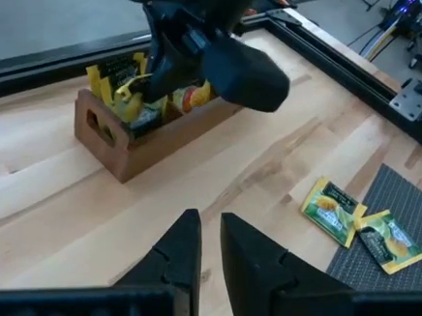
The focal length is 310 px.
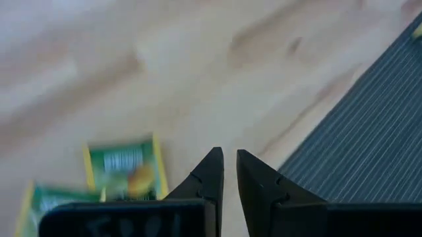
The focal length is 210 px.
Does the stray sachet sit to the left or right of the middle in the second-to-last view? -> right
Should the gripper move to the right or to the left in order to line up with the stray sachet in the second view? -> left
